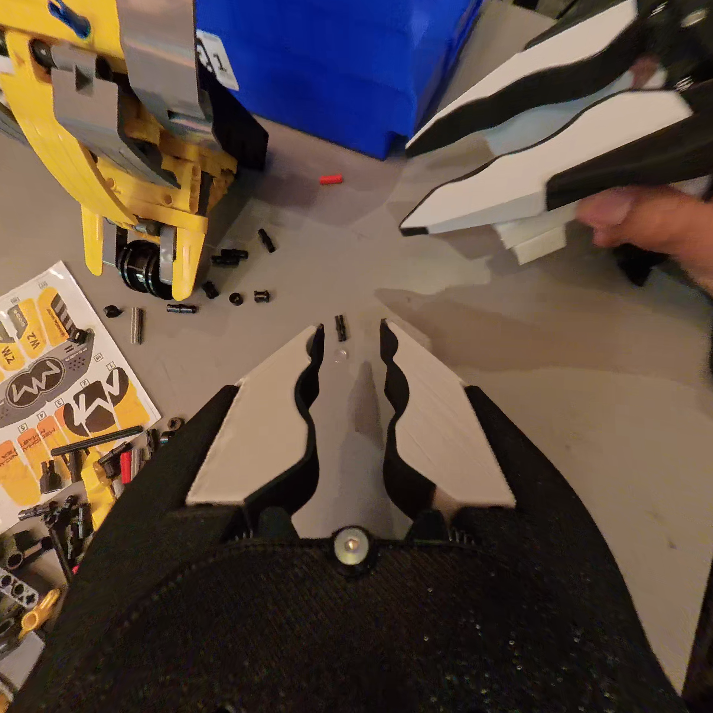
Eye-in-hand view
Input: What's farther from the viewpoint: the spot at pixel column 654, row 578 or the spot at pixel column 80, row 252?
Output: spot at pixel column 80, row 252
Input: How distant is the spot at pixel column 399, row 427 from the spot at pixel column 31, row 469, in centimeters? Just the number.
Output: 21.1
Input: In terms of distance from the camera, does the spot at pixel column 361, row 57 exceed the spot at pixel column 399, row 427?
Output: yes
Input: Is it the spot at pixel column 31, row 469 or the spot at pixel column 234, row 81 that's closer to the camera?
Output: spot at pixel column 31, row 469
